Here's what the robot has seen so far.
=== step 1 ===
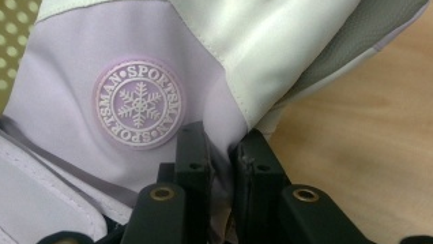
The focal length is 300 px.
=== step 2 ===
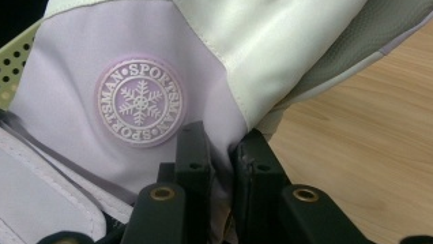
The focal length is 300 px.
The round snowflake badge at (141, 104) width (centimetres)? 2.9
